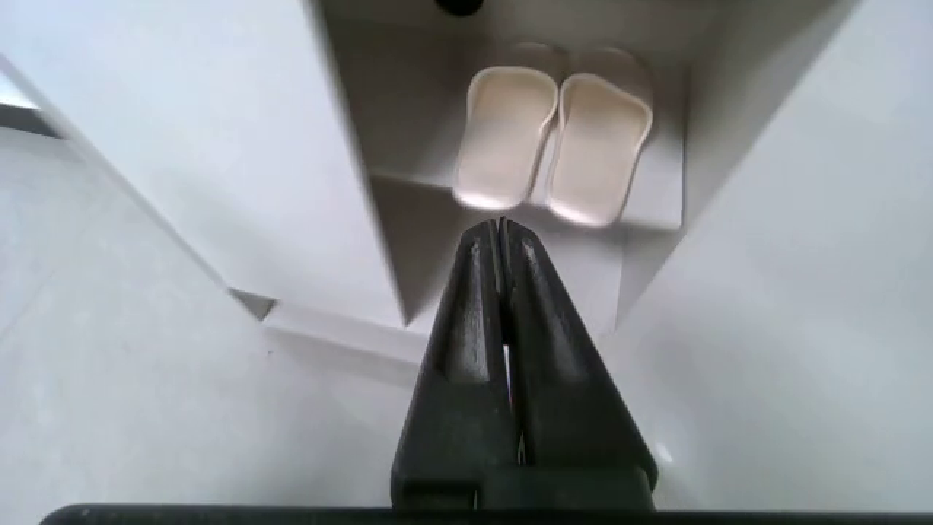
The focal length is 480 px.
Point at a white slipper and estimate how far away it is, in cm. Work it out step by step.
Location: (607, 114)
Edges: (559, 132), (643, 142)
Size in pixels = √((643 − 559)² + (142 − 132)²) = 85 px
True size ≈ 8.6 cm
Depth = focal length × true size / size in pixels = 480 × 8.6 / 85 = 48.6 cm
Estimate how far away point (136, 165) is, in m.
0.465
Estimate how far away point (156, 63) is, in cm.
34.3
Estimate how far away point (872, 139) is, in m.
0.230
